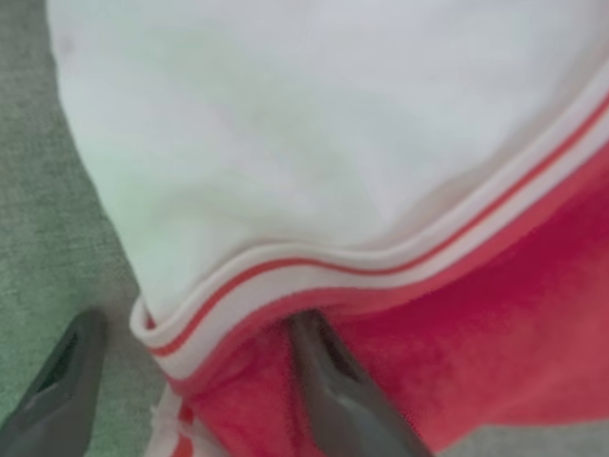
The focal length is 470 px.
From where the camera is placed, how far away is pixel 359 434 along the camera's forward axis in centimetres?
7.1

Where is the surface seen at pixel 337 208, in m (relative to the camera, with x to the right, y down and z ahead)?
(0.006, -0.004, 0.098)

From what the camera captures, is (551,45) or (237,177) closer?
(237,177)

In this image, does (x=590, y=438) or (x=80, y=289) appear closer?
(x=80, y=289)

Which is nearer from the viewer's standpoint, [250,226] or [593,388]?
[250,226]

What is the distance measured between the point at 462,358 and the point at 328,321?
1.42 inches

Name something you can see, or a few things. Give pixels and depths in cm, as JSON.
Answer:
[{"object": "garment", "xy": [596, 283], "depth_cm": 11.9}]

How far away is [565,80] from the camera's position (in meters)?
0.11

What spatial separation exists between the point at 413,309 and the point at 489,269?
0.02 metres

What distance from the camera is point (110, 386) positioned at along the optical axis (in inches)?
3.88

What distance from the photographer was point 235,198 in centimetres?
8.8

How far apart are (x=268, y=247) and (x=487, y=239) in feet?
0.16

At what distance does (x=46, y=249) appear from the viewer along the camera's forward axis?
0.299 feet

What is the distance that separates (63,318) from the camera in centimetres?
9.4

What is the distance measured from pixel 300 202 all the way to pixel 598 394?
9.0 cm

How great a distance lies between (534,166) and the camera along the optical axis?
0.358 ft

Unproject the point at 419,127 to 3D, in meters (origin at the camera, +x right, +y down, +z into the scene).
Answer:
(0.023, -0.020, 0.103)

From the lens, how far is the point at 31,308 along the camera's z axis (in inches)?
3.61
